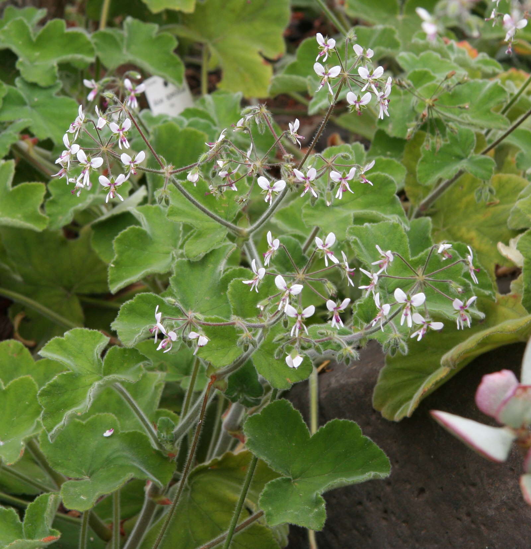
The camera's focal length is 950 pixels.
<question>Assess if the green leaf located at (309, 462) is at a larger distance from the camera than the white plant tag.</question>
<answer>No.</answer>
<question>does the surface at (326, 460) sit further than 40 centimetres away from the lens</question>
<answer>Yes.</answer>
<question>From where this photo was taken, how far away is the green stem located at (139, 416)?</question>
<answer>About 79.5 centimetres.</answer>
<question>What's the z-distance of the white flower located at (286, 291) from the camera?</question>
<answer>About 65.3 centimetres.</answer>
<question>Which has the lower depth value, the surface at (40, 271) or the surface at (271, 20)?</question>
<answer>The surface at (40, 271).</answer>
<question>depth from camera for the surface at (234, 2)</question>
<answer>About 134.2 centimetres.</answer>
